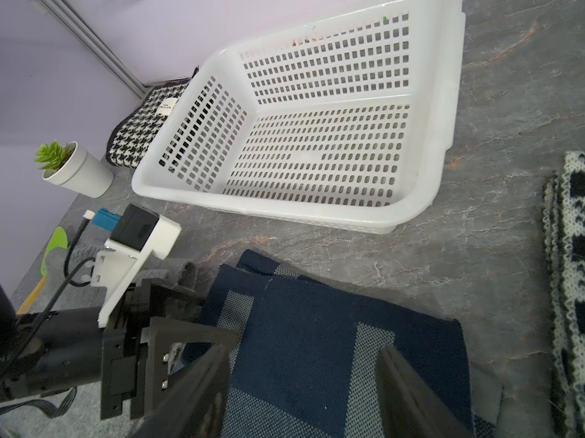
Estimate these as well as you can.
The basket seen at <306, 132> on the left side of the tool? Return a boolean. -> False
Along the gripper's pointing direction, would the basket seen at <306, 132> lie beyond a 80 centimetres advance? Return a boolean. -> False
